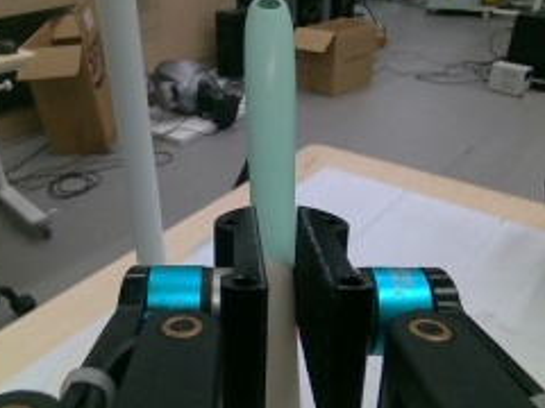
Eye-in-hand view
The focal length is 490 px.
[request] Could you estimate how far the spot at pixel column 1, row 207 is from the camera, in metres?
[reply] It's 1.887 metres away.
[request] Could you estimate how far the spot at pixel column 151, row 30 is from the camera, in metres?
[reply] It's 2.947 metres away.
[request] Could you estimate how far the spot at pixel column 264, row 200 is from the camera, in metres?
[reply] It's 0.106 metres away.
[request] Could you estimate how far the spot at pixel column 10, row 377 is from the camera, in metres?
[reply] It's 0.402 metres away.
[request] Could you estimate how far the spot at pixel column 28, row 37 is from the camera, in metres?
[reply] It's 2.367 metres away.
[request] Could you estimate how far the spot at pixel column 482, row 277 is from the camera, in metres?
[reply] It's 0.532 metres away.
